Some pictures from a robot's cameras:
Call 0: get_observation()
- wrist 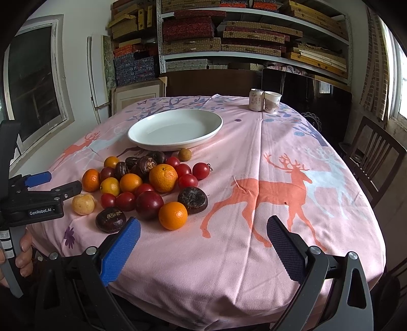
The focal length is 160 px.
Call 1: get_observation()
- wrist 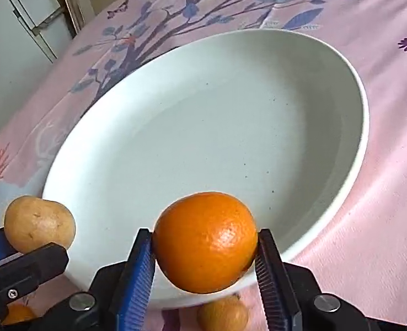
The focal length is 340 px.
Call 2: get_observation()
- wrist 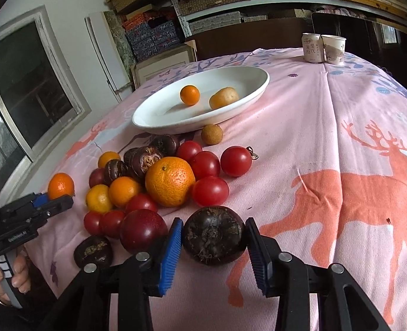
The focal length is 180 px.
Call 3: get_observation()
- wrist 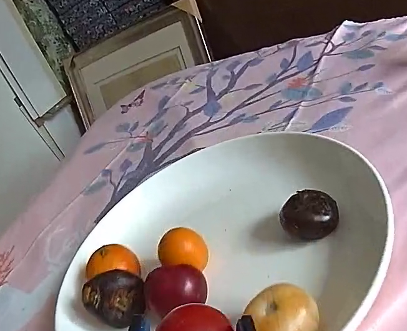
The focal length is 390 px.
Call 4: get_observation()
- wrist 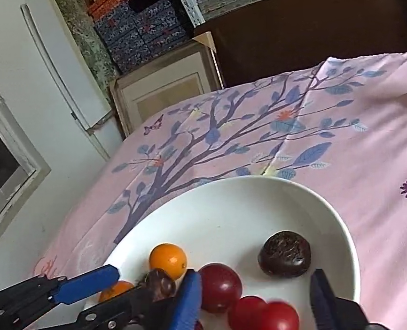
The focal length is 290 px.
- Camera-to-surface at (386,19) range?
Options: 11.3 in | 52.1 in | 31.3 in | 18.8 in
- 31.3 in
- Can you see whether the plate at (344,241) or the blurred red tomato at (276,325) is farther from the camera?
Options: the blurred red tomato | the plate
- the plate
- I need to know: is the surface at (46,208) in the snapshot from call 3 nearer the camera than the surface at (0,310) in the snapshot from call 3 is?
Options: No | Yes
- No
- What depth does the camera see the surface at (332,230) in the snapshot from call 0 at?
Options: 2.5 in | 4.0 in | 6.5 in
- 6.5 in
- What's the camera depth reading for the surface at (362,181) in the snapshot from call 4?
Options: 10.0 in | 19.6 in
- 10.0 in
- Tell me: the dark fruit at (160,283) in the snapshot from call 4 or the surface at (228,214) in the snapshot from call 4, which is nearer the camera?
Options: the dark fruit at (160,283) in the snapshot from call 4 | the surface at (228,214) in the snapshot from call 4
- the dark fruit at (160,283) in the snapshot from call 4
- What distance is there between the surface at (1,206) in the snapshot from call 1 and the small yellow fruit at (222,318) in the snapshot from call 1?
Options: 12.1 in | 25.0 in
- 12.1 in
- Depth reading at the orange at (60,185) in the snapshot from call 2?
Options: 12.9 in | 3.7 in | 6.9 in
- 6.9 in
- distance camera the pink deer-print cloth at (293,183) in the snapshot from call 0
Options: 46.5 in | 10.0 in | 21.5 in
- 10.0 in
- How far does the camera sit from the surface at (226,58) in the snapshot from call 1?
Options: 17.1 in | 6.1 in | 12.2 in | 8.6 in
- 12.2 in
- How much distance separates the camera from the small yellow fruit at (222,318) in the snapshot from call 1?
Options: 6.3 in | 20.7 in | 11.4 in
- 6.3 in
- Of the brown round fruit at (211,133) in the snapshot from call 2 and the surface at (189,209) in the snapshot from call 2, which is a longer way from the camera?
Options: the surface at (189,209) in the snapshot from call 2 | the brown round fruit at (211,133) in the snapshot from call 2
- the brown round fruit at (211,133) in the snapshot from call 2
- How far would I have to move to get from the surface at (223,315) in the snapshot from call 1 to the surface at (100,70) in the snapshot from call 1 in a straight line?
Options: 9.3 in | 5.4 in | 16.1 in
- 16.1 in
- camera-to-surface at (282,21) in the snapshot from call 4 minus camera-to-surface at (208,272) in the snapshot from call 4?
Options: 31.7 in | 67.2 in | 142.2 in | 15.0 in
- 31.7 in
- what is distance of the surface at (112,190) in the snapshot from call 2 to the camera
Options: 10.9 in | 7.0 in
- 7.0 in
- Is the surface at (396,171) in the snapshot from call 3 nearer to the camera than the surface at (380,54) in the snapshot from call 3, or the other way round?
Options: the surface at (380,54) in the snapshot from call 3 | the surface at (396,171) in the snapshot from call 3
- the surface at (396,171) in the snapshot from call 3
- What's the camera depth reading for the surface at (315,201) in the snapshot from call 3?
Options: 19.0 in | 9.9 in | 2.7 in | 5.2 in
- 9.9 in
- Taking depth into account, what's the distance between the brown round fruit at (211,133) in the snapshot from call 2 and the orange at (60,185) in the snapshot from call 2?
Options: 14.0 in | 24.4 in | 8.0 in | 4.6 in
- 8.0 in
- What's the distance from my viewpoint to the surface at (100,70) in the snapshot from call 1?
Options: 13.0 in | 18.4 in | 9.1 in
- 18.4 in
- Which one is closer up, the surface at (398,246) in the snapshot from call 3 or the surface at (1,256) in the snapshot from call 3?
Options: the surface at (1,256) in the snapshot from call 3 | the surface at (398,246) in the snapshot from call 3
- the surface at (398,246) in the snapshot from call 3
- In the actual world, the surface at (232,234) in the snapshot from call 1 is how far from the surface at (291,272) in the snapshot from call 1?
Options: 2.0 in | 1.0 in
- 1.0 in
